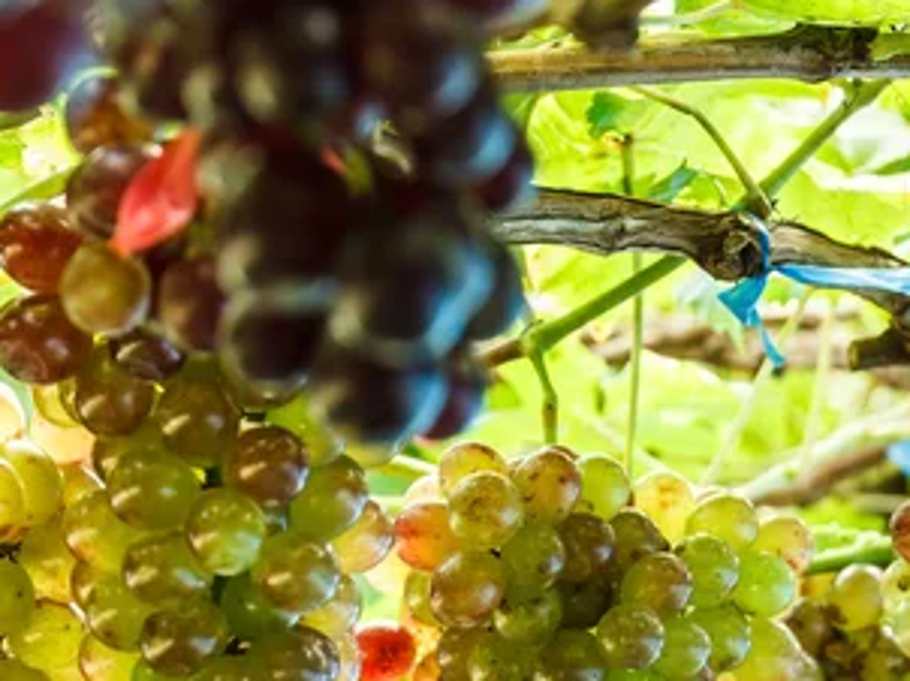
camera depth of the vine stem at pixel 673,263: 0.902 m
